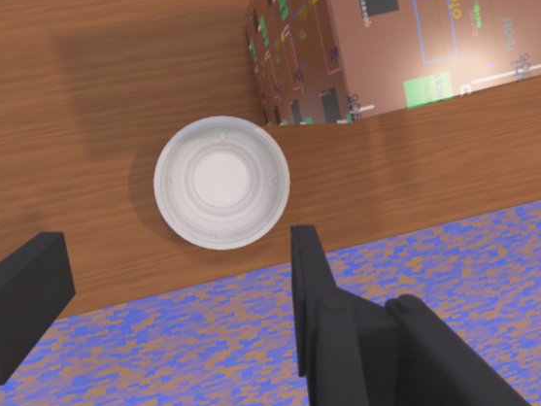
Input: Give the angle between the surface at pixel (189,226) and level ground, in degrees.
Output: 62°
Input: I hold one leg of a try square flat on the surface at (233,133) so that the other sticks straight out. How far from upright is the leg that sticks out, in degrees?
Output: 54°
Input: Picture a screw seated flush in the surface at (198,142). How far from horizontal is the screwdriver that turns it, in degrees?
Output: 38°
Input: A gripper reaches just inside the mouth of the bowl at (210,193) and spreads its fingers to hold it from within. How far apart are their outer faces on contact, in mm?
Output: 98 millimeters
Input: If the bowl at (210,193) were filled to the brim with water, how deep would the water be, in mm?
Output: 37 millimeters
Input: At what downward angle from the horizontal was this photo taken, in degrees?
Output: 76°
